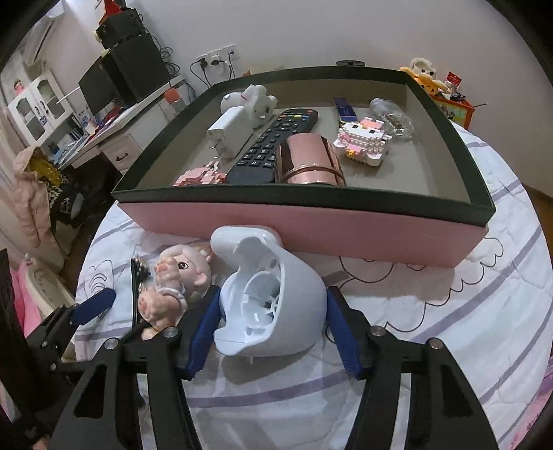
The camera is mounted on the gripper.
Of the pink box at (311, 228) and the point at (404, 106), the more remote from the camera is the point at (404, 106).
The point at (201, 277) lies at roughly 12.3 cm from the camera.
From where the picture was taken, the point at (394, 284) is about 11.3 cm away.
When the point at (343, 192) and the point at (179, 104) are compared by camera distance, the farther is the point at (179, 104).
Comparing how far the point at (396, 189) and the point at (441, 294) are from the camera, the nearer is the point at (441, 294).
